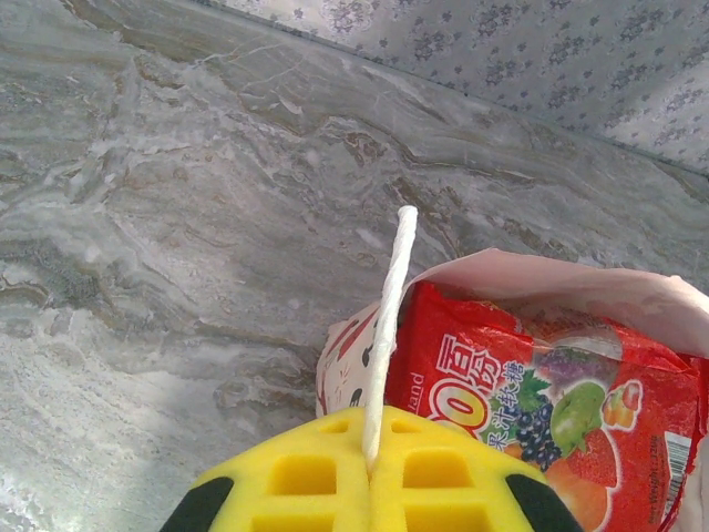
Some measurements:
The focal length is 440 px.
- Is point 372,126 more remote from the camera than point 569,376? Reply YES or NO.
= YES.
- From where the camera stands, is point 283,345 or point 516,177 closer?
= point 283,345
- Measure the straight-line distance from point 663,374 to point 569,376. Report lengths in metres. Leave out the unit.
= 0.061
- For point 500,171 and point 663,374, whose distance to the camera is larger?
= point 500,171
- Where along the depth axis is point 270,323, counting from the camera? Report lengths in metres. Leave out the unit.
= 0.400
